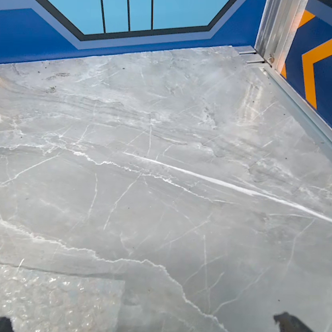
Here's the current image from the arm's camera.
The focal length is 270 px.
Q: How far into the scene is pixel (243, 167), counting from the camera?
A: Approx. 254 millimeters
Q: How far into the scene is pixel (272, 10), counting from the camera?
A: Approx. 435 millimeters
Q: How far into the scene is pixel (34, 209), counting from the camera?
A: Approx. 208 millimeters
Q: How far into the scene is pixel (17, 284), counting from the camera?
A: Approx. 167 millimeters
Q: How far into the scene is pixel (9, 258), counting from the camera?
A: Approx. 179 millimeters
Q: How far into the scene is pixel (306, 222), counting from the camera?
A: Approx. 217 millimeters
